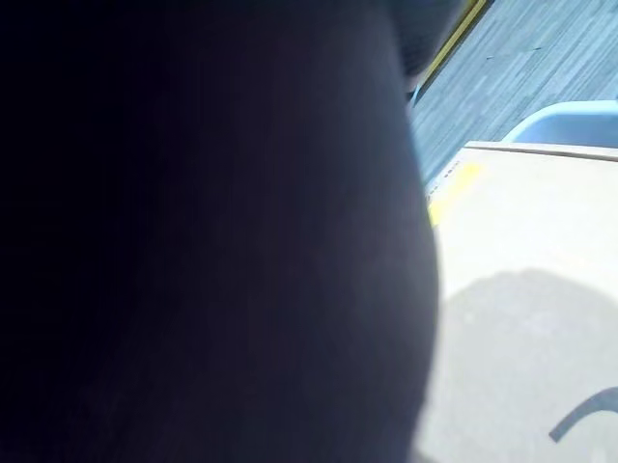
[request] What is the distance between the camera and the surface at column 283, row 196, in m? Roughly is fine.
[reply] 0.07 m
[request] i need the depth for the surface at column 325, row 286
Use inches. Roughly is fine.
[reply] 3 in
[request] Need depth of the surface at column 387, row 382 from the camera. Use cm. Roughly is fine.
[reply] 10 cm
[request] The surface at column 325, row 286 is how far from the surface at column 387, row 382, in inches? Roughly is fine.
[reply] 2 in
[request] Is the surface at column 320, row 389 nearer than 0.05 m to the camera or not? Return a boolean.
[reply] false
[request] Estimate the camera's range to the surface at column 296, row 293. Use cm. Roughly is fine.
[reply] 7 cm
